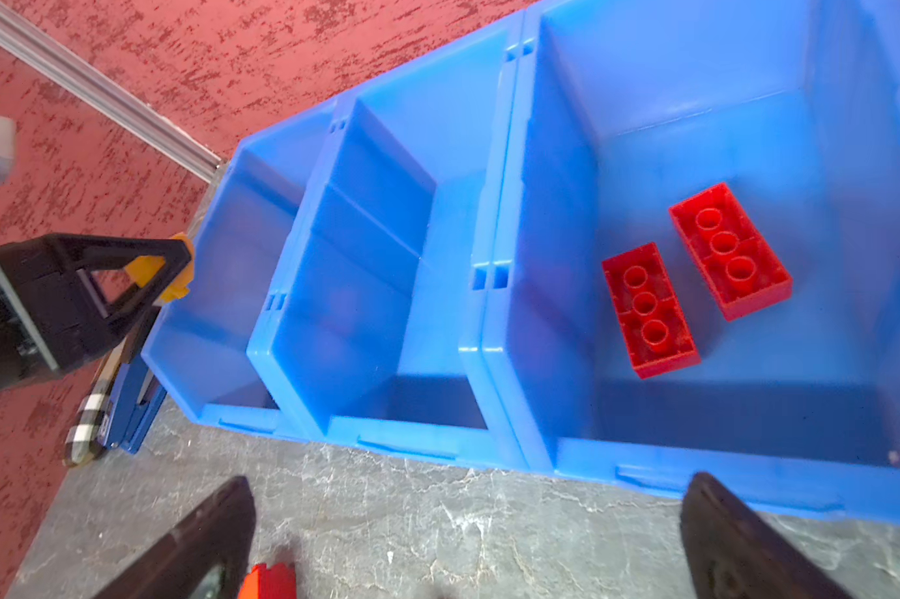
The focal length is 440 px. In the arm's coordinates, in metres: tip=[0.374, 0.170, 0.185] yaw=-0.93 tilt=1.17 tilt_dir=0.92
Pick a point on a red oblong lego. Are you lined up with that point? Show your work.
Red oblong lego: pixel (745, 274)
Going straight down, the gripper lands at: (651, 548)
Offset right in the image ~ 0.079 m
Offset up in the image ~ 0.109 m
Image right, in the arm's axes = (cos(yaw), sin(yaw)) = (cos(-0.93), sin(-0.93)) = (0.598, -0.802)
Image up, in the arm's axes = (-sin(yaw), cos(yaw)) = (0.802, 0.598)
Move = offset right * image right + offset up * image up = 0.079 * (0.598, -0.802) + 0.109 * (0.802, 0.598) = (0.135, 0.002) m
New position = tip + move = (0.374, 0.170) + (0.135, 0.002) = (0.509, 0.172) m
Length of the move = sqrt(0.135**2 + 0.002**2) = 0.135 m
Lined up (within 0.02 m)? 0.135 >= 0.02, so no
